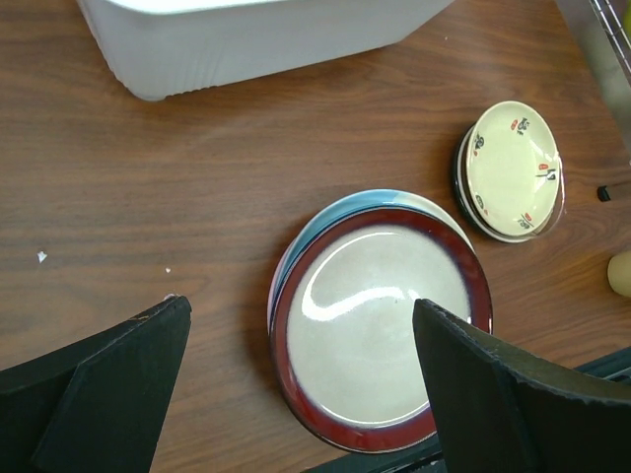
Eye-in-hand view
Q: When the pale plate at pixel (514, 162) is moved to the white bin at pixel (165, 48), does it go right or left in the photo?
A: left
Q: Is the pale plate at pixel (514, 162) at a smaller or larger distance from the camera than the white bin at pixel (165, 48)? Say closer or farther.
A: farther
Q: Say whether the white bin at pixel (165, 48) appears up or down from the pale plate at pixel (514, 162) in the image.
A: up
